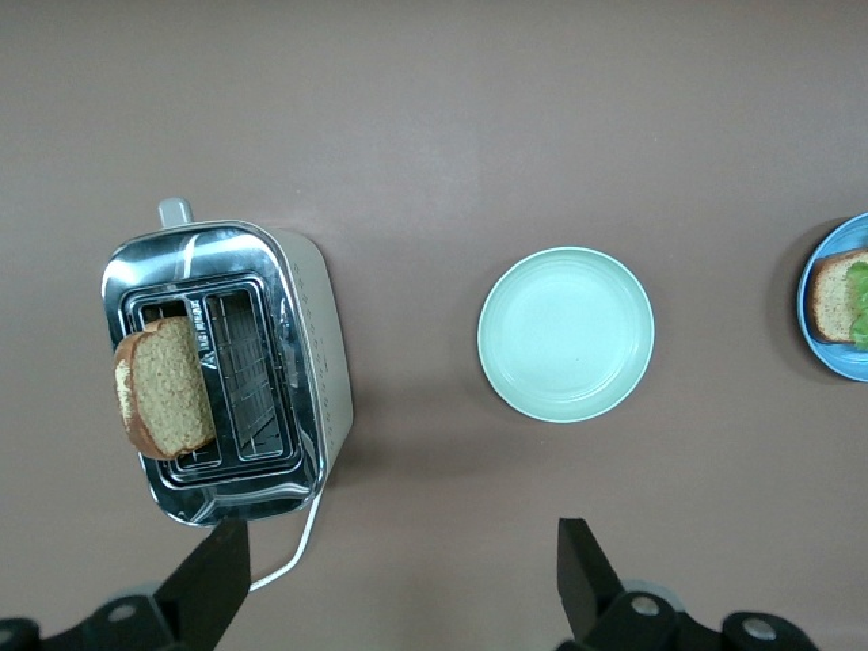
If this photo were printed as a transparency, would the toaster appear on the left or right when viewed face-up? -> left
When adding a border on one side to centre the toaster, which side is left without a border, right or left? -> right
